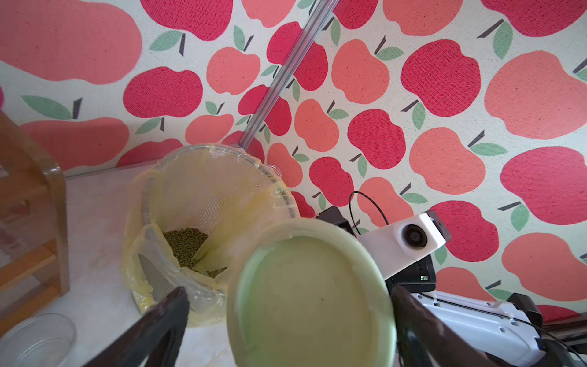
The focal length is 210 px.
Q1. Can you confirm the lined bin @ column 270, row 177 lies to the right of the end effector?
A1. no

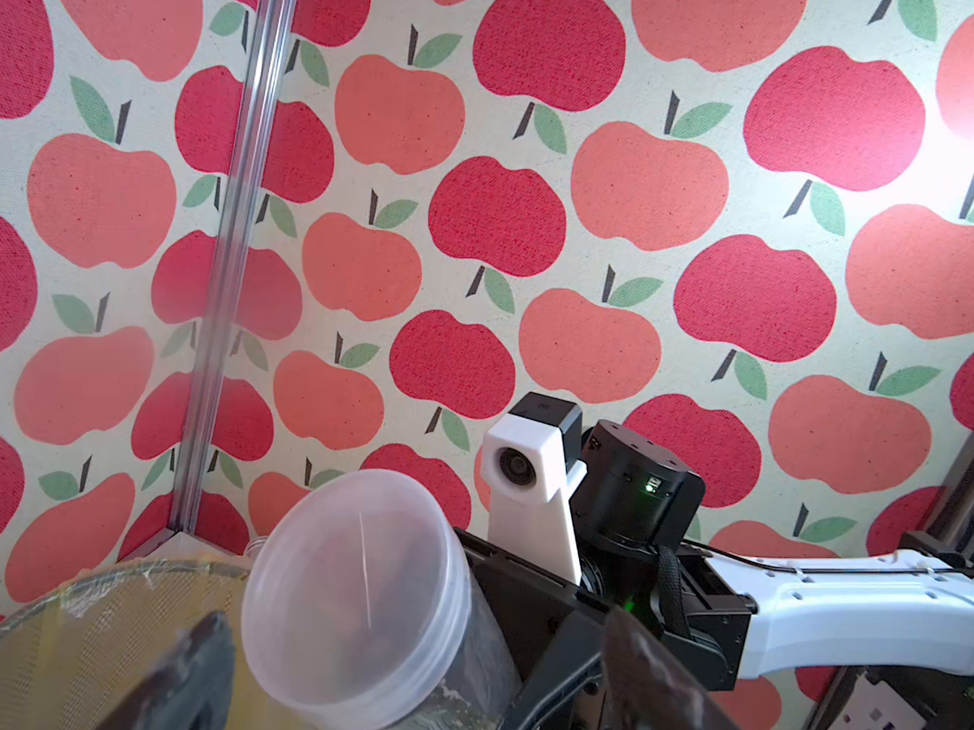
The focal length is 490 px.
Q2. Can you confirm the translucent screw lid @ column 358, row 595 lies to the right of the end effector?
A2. no

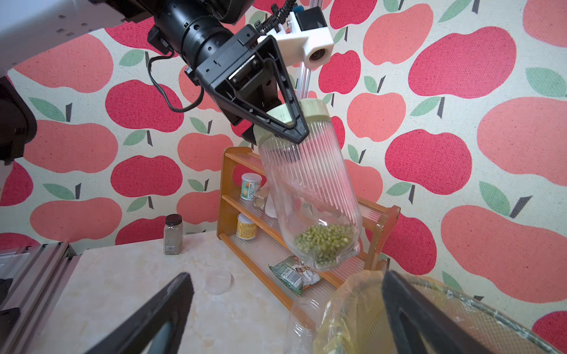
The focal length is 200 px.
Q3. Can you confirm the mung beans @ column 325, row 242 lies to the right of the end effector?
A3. yes

